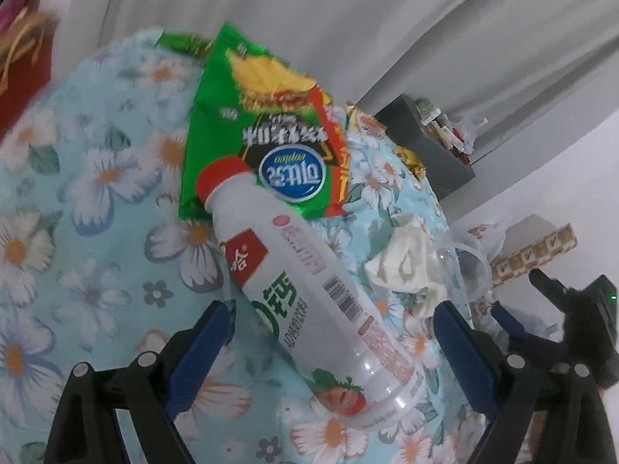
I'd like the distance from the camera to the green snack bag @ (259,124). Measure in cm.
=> 23.4
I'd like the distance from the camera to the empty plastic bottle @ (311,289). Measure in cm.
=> 12.9
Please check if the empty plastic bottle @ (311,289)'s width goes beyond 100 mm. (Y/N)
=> N.
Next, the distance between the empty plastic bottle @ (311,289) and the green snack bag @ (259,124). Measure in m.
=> 0.177
